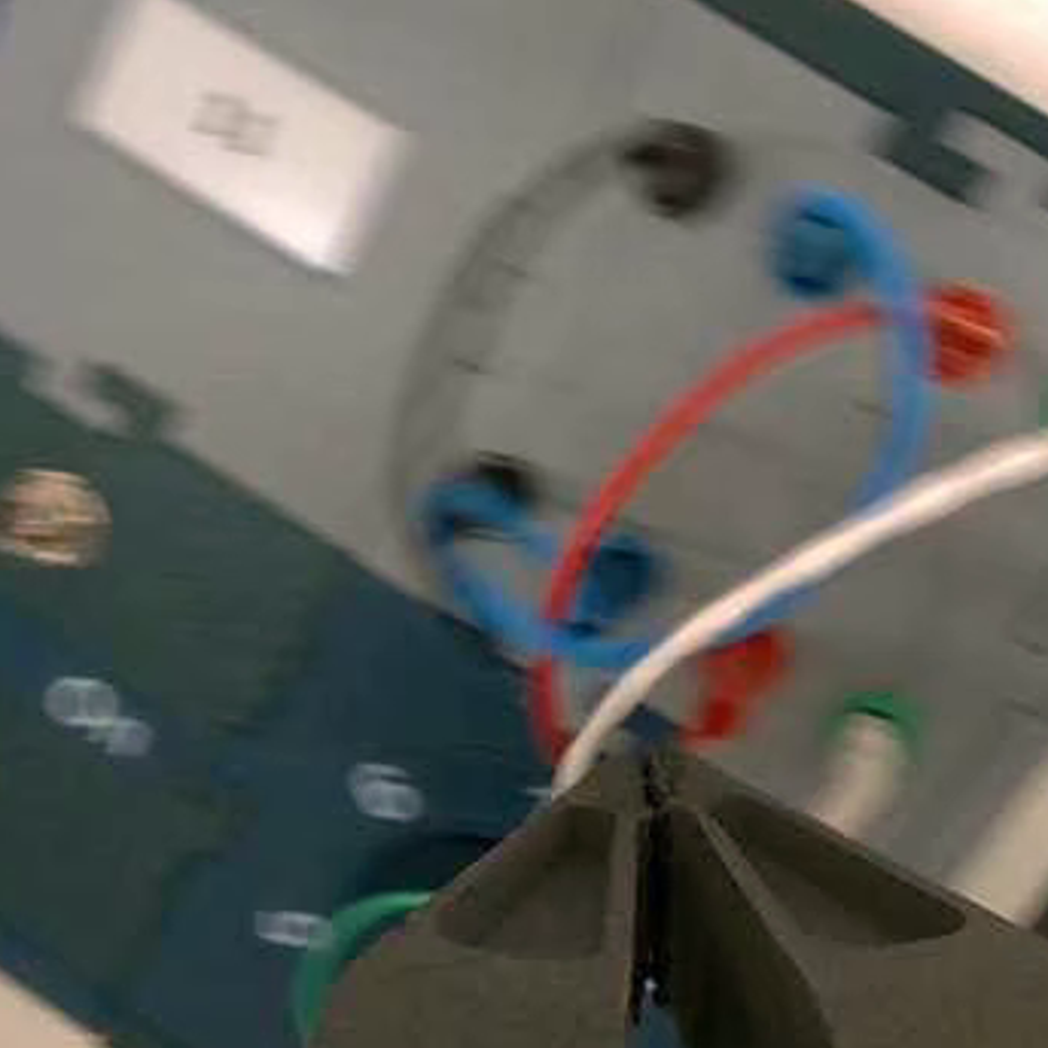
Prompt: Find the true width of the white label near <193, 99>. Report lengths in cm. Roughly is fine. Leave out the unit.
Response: 2

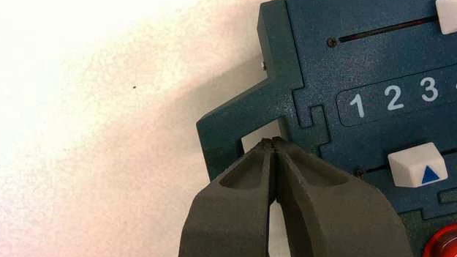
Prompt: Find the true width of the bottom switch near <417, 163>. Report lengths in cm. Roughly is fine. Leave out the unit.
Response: 2

